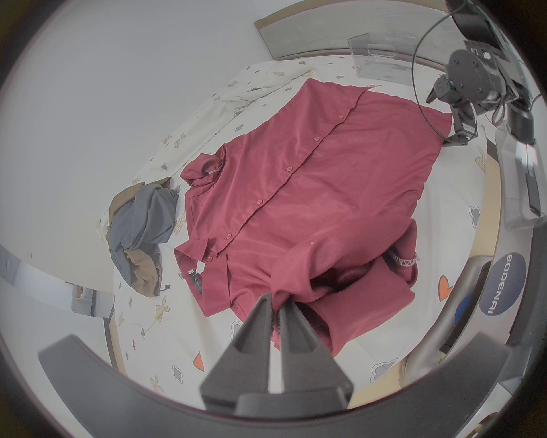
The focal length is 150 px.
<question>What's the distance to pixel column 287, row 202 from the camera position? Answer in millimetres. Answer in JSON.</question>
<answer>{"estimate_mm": 264}</answer>
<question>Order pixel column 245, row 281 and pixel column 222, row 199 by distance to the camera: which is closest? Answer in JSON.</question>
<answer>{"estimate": "pixel column 245, row 281"}</answer>
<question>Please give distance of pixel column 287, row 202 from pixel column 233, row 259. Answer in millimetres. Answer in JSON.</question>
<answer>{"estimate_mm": 144}</answer>
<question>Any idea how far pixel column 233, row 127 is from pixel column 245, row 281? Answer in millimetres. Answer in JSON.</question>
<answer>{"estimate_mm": 579}</answer>
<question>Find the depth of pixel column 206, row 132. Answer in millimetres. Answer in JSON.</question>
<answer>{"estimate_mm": 574}</answer>
